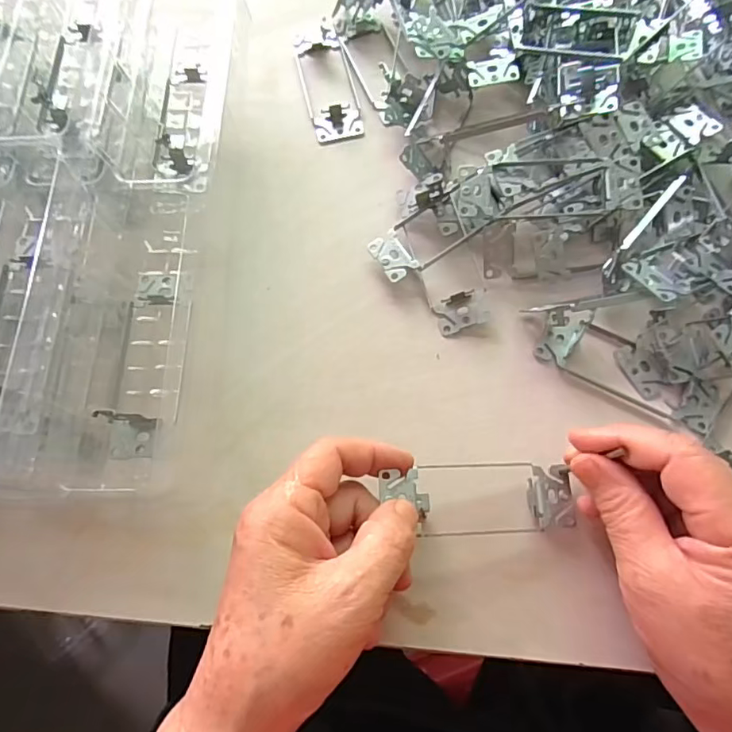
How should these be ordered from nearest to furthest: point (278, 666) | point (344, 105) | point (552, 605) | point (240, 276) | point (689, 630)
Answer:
point (278, 666)
point (689, 630)
point (552, 605)
point (240, 276)
point (344, 105)

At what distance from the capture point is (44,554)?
289 mm

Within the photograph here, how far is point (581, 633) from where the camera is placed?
0.894 ft

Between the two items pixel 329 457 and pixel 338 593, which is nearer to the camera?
pixel 338 593

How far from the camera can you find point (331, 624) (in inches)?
8.00

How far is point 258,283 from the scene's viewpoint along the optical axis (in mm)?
328

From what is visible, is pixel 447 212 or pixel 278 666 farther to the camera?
pixel 447 212

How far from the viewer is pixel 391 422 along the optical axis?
310 millimetres

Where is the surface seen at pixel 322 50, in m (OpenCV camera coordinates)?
(-0.033, -0.238, 0.397)

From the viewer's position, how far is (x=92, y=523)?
29.3 cm

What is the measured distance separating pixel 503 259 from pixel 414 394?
0.10 m

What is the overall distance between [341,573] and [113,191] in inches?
10.06

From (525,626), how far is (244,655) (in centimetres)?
15.2

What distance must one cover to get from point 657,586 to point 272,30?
437 millimetres

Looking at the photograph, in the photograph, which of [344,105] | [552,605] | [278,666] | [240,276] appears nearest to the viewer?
[278,666]

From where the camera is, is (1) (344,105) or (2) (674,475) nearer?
(2) (674,475)

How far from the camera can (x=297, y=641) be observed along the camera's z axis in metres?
0.20

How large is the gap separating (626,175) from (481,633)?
0.27m

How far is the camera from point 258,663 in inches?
7.79

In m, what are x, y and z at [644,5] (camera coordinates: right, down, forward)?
(0.197, -0.255, 0.372)

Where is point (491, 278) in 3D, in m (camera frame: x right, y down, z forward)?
(0.080, -0.056, 0.334)

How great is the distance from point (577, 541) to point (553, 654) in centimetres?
5.9

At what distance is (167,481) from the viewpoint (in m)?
0.28
